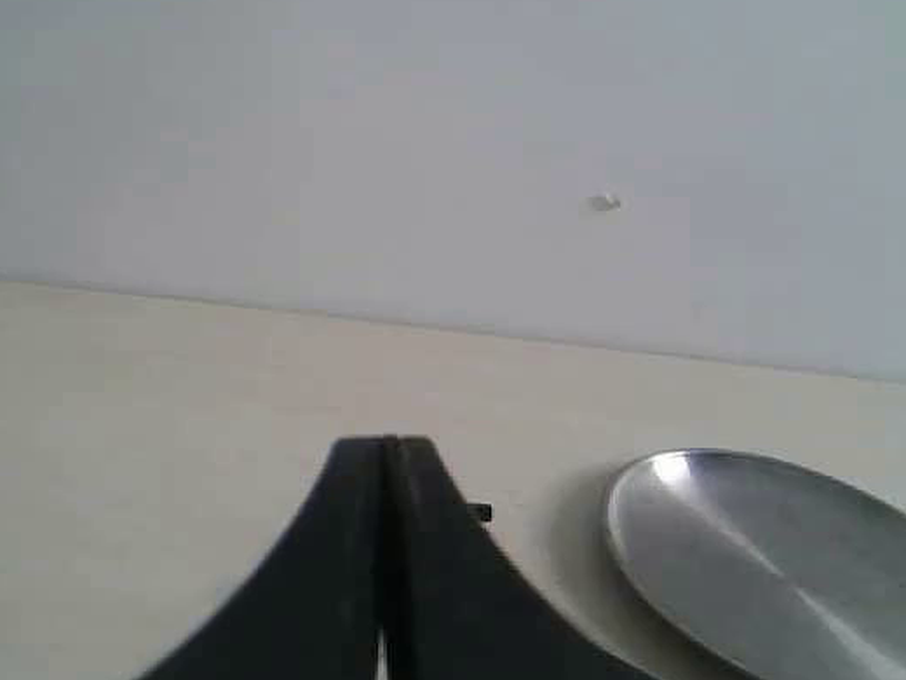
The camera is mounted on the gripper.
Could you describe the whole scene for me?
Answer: A pale, cream-coloured surface stretches back to a plain light grey wall with one small mark on it. A round, shiny metal dish sits on the surface at the right, partly cut off by the edge of the picture. Dark gripper fingers reach in from the bottom, with a small black item just beside them.
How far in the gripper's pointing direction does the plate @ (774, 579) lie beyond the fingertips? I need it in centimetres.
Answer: 27.2
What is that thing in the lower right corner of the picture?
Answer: It's a round, silver-coloured metal plate or shallow dish.
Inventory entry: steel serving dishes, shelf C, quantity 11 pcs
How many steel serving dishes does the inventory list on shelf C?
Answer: The inventory lists 11 pcs.
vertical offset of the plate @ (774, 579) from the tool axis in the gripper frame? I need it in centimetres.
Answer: down by 24.3
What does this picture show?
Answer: It shows a dark gripper over a pale tabletop with a shiny metal dish to the right and a plain light wall behind.
